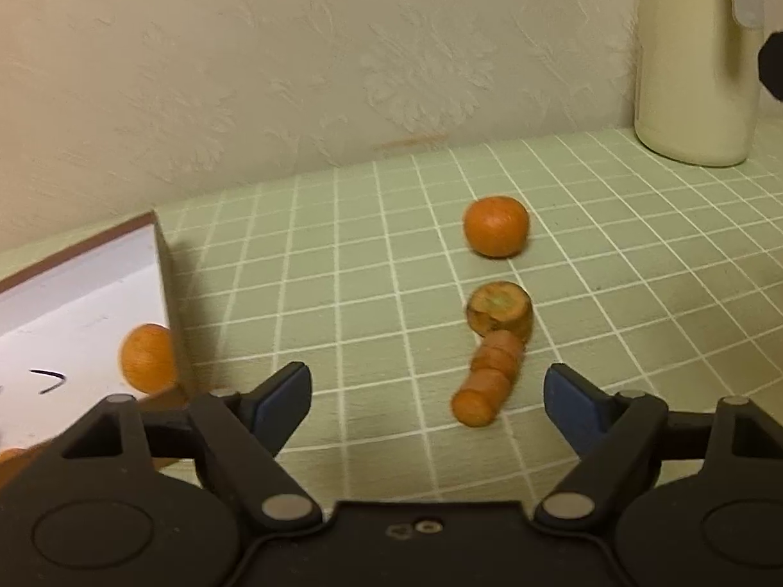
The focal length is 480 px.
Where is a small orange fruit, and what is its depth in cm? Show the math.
Pixel: (496, 223)
Endpoints: (463, 227), (528, 227)
Span in pixels = 528 − 463 = 65 px
Actual span ≈ 4.2 cm
Distance from the camera = focal length × actual span ÷ span in pixels = 480 × 4.2 ÷ 65 = 31.0 cm
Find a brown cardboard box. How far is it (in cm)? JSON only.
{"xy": [65, 313], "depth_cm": 30.3}
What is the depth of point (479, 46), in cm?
44.5
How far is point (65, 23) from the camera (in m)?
0.333
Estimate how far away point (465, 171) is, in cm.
42.7
